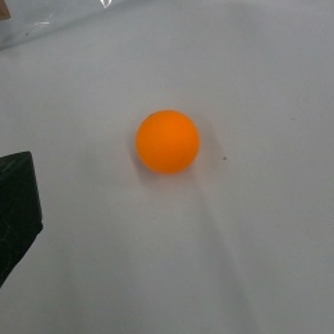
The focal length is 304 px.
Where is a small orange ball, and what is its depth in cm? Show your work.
Pixel: (167, 141)
Edges: (135, 142), (199, 142)
Apparent size = 199 - 135 = 64 px
Real size ~ 3.9 cm
Depth = focal length * real size / apparent size = 304 * 3.9 / 64 = 18.5 cm
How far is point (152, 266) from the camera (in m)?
0.190
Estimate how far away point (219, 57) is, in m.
0.232
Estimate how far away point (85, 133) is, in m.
0.215
